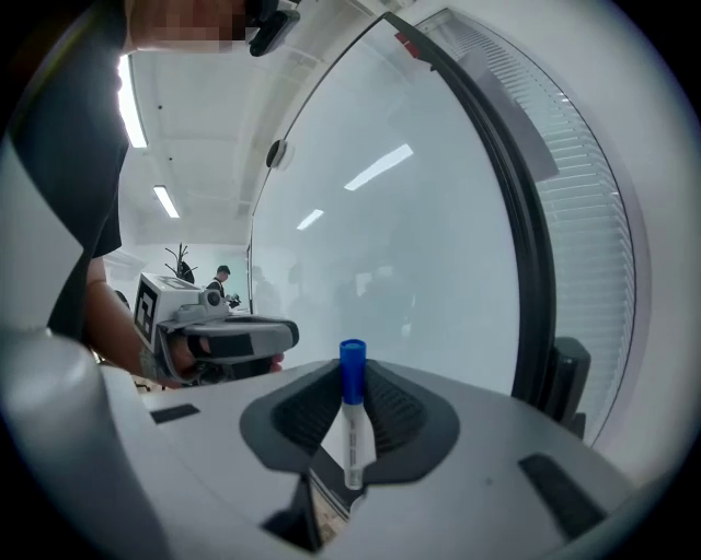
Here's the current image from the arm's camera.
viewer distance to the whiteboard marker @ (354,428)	10.1 cm
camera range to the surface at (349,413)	10.2 cm
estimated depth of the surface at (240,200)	339.3 cm
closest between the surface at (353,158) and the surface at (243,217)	The surface at (353,158)
